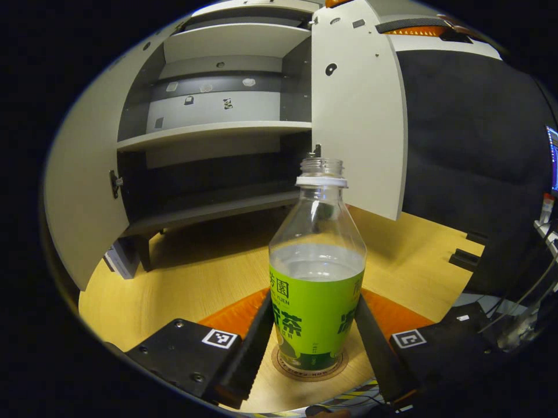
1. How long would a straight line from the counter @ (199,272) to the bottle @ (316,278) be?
Around 423 millimetres.
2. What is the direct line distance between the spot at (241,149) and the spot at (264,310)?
approx 603 millimetres
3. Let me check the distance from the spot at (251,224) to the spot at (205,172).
My estimate is 272 millimetres.
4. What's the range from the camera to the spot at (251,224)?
677 millimetres from the camera.
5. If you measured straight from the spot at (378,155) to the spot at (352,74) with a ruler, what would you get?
Straight line: 197 millimetres.
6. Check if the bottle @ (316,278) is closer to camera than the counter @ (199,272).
Yep.
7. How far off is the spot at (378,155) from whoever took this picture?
253 millimetres.
